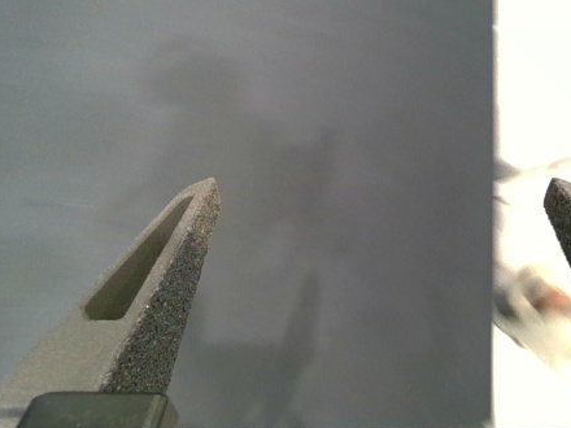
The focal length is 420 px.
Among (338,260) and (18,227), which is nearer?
(18,227)

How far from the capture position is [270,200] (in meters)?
0.317

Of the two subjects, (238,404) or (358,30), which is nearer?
(238,404)

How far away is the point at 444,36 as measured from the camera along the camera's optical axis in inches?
14.86

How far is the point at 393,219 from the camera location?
1.125 feet

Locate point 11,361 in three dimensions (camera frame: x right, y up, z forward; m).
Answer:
(-0.156, -0.084, 0.265)

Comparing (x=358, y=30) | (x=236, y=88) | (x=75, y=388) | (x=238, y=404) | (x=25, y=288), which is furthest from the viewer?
(x=358, y=30)

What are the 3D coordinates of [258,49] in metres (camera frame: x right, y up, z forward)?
(-0.019, 0.126, 0.327)

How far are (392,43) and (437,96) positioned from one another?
0.063 metres

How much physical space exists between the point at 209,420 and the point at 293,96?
240mm

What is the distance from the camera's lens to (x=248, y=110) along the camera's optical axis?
0.320 metres

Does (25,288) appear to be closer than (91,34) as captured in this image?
Yes

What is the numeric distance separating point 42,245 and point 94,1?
0.164 m

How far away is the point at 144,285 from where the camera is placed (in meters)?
0.090

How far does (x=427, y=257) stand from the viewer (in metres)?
0.347

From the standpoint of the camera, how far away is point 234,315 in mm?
301

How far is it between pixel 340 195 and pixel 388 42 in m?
0.147

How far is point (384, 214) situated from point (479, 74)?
0.581 ft

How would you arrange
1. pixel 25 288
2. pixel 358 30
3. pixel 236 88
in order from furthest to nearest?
pixel 358 30 > pixel 236 88 > pixel 25 288

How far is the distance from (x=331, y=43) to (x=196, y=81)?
0.116 metres

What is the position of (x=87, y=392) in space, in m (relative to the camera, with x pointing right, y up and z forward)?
(-0.030, -0.027, 0.069)

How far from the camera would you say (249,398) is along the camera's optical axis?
0.297 meters

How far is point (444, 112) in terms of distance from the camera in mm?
369
